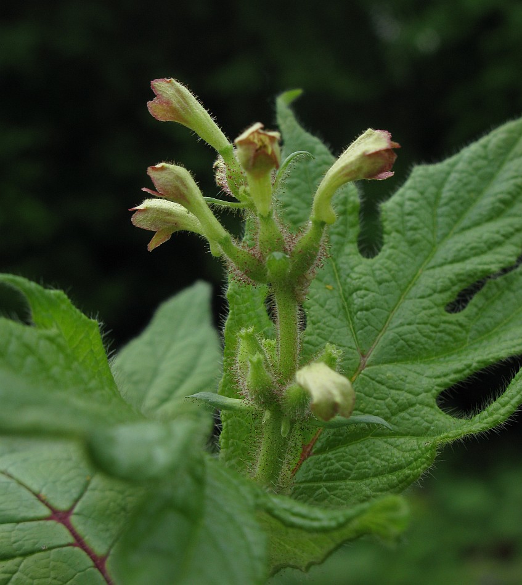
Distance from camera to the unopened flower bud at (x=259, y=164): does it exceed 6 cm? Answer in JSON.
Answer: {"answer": true}
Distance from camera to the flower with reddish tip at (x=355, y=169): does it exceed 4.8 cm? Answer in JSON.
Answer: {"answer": true}
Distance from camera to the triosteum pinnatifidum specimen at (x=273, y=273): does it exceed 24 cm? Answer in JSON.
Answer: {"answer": false}
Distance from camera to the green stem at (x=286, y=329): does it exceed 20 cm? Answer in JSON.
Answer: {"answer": false}
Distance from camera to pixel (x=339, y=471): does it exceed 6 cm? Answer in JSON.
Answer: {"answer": true}
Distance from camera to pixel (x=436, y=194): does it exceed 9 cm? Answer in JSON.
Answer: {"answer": true}
